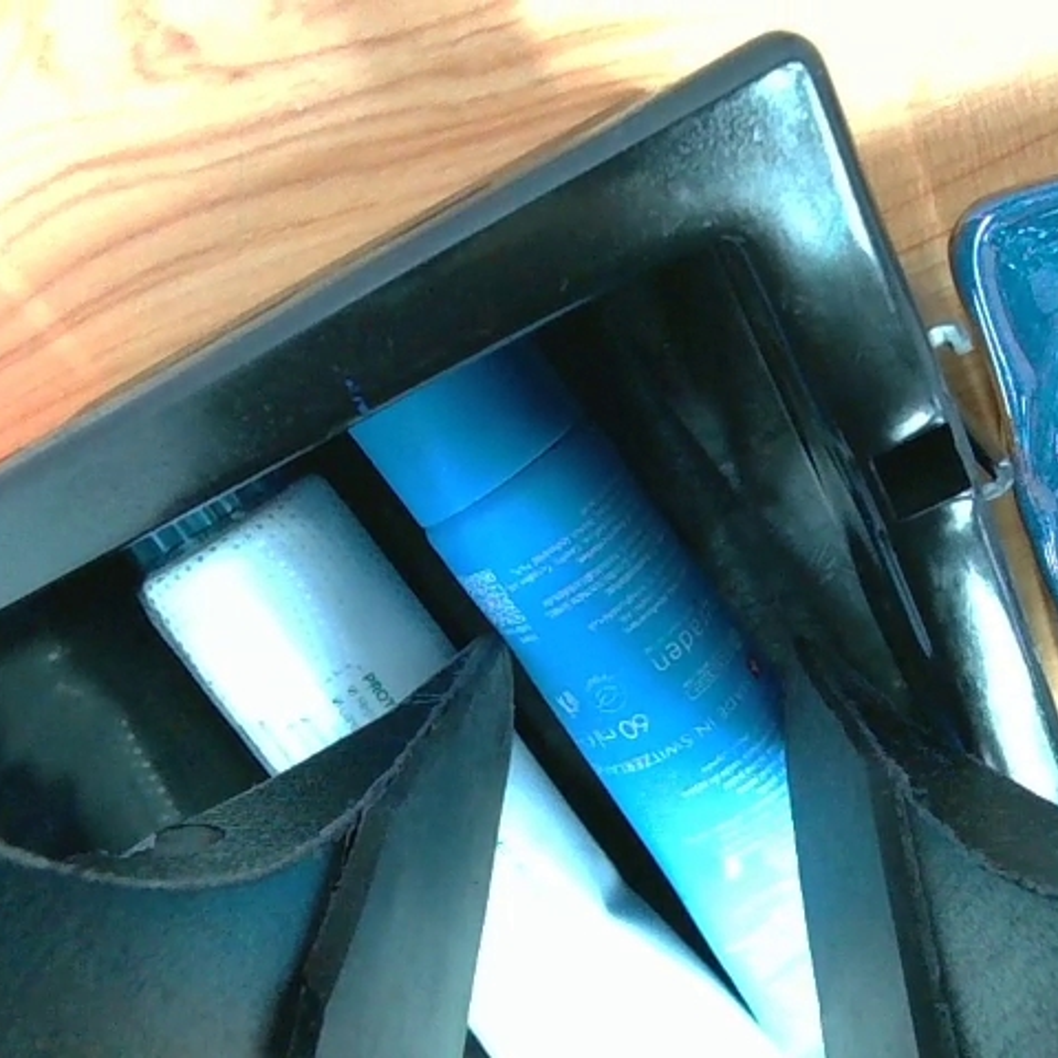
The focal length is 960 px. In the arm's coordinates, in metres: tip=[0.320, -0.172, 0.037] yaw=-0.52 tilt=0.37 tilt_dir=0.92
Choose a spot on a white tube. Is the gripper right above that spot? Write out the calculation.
White tube: pixel (296, 627)
Where the gripper would land: (645, 649)
Gap right in the image ≈ -0.050 m
Gap up in the image ≈ 0.009 m
Image right, in the arm's axes = (cos(yaw), sin(yaw)) = (cos(-0.52), sin(-0.52)) = (0.868, -0.497)
Image up, in the arm's axes = (-sin(yaw), cos(yaw)) = (0.497, 0.868)
Move = gap right × image right + gap up × image up = -0.050 × (0.868, -0.497) + 0.009 × (0.497, 0.868) = (-0.039, 0.033) m
Target = tip + move = (0.320, -0.172) + (-0.039, 0.033) = (0.281, -0.139) m
Length of the move = √((-0.039)² + 0.033²) = 0.051 m
Lined up (within 0.02 m)? 0.051 ≥ 0.02, so no
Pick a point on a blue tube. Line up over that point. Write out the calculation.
Blue tube: pixel (556, 541)
Where the gripper would land: (645, 649)
Gap right in the image ≈ -0.012 m
Gap up in the image ≈ 0.028 m
Image right, in the arm's axes = (cos(yaw), sin(yaw)) = (cos(-0.52), sin(-0.52)) = (0.868, -0.497)
Image up, in the arm's axes = (-sin(yaw), cos(yaw)) = (0.497, 0.868)
Move = gap right × image right + gap up × image up = -0.012 × (0.868, -0.497) + 0.028 × (0.497, 0.868) = (0.003, 0.030) m
Target = tip + move = (0.320, -0.172) + (0.003, 0.030) = (0.323, -0.142) m
Length of the move = √(0.003² + 0.030²) = 0.030 m
Lined up before moving (within 0.02 m)? 0.030 ≥ 0.02, so no
